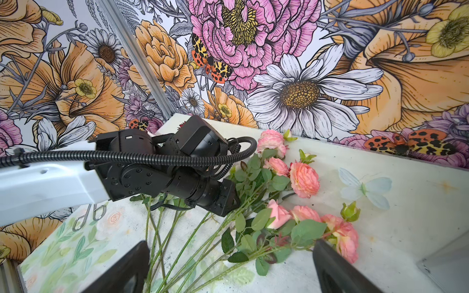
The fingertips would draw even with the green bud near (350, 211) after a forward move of 16.9 cm.
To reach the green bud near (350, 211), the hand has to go right.
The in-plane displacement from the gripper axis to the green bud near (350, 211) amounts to 22.3 cm right and 14.1 cm down.
